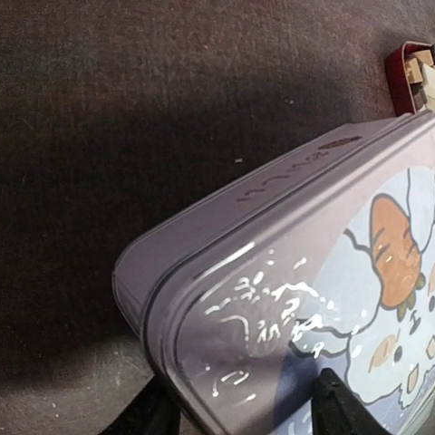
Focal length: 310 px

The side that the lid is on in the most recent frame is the right.
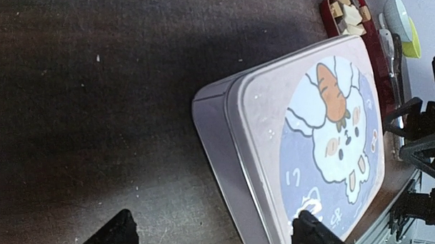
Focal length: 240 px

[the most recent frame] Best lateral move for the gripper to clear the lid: left.
